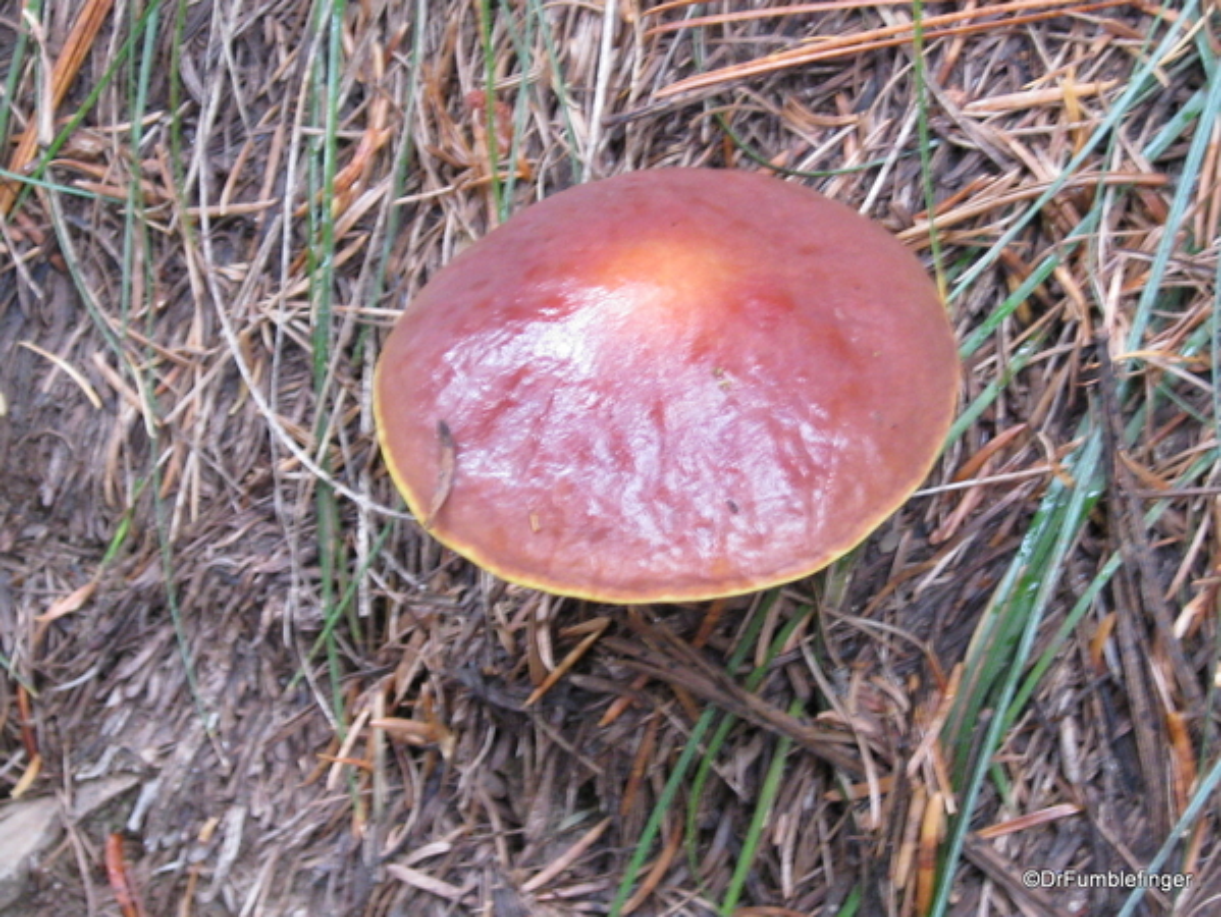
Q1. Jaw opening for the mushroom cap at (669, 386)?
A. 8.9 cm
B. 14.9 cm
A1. A. 8.9 cm

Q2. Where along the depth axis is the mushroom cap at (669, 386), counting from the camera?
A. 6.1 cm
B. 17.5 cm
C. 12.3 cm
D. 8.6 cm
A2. B. 17.5 cm

